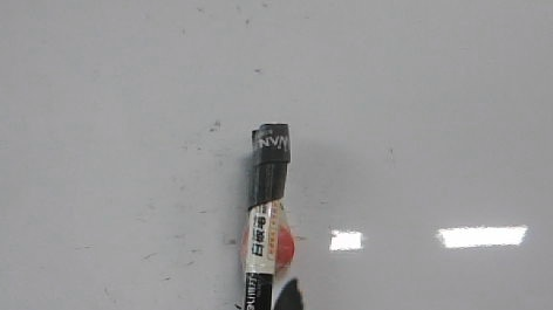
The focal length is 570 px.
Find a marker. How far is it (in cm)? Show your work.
Pixel: (270, 140)
Endpoints: (247, 232), (278, 234)
Size in pixels = √((278 - 247)² + (234 - 232)²) = 31 px
Real size ≈ 1.6 cm
Depth = focal length × real size / size in pixels = 570 × 1.6 / 31 = 29.4 cm
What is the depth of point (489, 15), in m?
0.336
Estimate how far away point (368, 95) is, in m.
0.333
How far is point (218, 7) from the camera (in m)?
0.340
